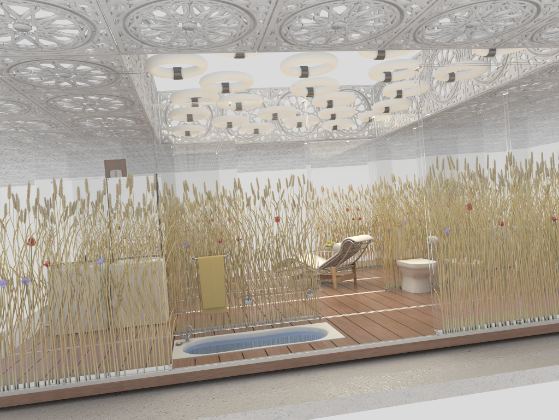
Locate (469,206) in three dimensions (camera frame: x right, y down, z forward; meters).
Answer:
(1.85, -0.03, 4.72)

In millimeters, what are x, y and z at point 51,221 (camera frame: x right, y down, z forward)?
(-1900, 98, 4035)

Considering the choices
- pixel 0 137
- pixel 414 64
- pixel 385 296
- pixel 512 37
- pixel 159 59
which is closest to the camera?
pixel 0 137

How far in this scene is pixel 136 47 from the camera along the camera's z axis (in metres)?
4.14

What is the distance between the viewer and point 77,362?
4056 mm

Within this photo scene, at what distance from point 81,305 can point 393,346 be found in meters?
2.84

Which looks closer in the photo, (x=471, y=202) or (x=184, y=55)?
(x=471, y=202)

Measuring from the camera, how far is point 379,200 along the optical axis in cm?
719

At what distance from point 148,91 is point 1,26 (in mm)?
1157

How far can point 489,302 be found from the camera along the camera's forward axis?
4.74 meters

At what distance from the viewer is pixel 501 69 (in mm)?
4798

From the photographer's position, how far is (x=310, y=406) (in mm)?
3719

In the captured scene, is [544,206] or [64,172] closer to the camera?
[64,172]

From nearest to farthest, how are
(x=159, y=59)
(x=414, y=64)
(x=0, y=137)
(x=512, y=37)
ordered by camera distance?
(x=0, y=137), (x=512, y=37), (x=159, y=59), (x=414, y=64)

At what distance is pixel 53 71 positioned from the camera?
4599mm

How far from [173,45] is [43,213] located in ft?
5.86

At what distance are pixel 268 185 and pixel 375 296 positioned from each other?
2.44 meters

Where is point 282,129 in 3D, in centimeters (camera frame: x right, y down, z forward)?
(4, -94, 567)

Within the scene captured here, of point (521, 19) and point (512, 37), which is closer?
point (521, 19)

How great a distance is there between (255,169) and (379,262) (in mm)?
5030

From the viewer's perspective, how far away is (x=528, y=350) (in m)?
4.54

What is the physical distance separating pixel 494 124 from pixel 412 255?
293cm

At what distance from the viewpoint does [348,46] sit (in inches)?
178
